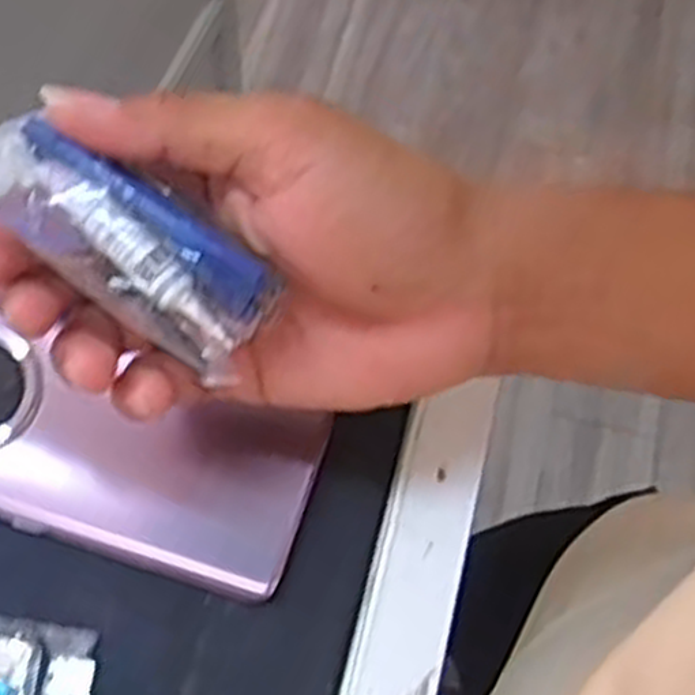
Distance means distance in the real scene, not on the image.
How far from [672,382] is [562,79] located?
142.3 cm

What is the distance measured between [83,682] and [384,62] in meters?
1.453

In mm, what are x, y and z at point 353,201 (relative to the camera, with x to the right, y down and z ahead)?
(2, -38, 280)

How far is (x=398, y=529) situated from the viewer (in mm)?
375

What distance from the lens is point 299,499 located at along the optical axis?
370 mm

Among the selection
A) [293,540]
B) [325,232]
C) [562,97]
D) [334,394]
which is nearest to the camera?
[325,232]

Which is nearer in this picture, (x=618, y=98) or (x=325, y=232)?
(x=325, y=232)

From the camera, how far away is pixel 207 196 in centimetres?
30.6

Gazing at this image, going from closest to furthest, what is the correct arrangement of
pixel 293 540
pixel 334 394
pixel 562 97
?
pixel 334 394 < pixel 293 540 < pixel 562 97

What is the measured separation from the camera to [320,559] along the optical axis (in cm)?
36.7

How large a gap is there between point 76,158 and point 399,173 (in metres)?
0.088

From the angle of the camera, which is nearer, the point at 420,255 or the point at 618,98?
the point at 420,255

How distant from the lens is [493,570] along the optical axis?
0.777 metres

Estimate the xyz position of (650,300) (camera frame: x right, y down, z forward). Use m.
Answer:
(0.094, -0.014, 0.336)

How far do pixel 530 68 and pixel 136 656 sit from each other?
4.878 ft

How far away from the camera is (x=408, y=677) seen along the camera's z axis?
0.351 meters

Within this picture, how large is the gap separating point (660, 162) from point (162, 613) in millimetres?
1492

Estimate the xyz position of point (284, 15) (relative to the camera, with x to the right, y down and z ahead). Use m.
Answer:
(-0.096, -0.501, 1.621)

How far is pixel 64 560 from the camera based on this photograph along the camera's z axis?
35.7 centimetres

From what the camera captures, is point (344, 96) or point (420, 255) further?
point (344, 96)

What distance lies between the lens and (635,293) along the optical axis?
332 millimetres

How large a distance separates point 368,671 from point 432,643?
2.3cm

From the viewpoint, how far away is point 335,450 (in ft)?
1.245
